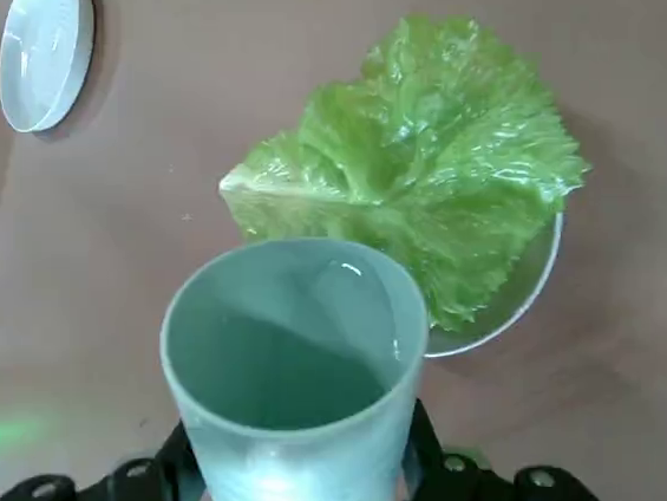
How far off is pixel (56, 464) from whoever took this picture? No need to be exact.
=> About 450 mm from the camera.
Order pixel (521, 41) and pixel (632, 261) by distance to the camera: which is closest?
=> I'd say pixel (632, 261).
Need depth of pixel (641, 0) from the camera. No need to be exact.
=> It's about 196 mm away.
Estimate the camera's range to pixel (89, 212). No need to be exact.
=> 436 mm.
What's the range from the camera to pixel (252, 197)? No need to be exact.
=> 234 mm from the camera.
